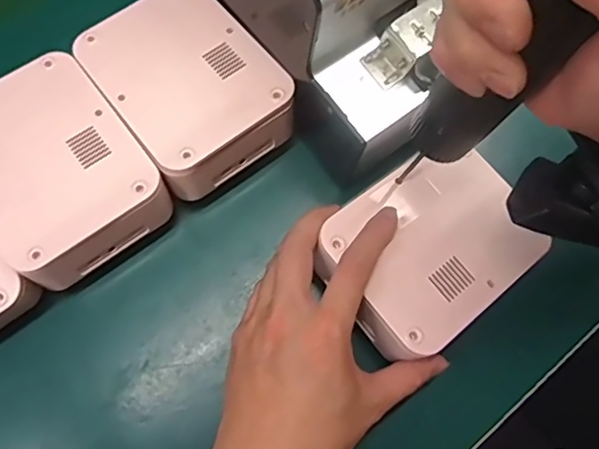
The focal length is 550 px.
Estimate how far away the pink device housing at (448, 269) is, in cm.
33.5
